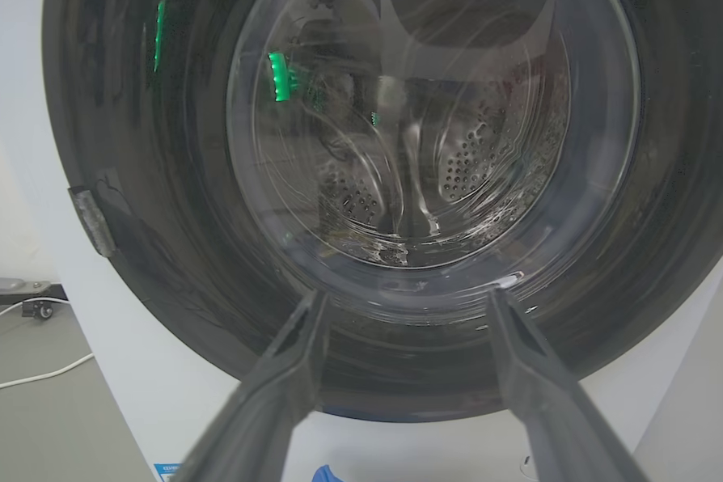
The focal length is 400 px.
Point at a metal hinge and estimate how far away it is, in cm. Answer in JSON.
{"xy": [91, 220], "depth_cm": 25.4}
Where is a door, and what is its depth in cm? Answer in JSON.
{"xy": [406, 295], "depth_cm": 38.3}
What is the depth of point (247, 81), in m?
0.271
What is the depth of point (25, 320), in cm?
87.2
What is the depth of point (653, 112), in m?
0.288
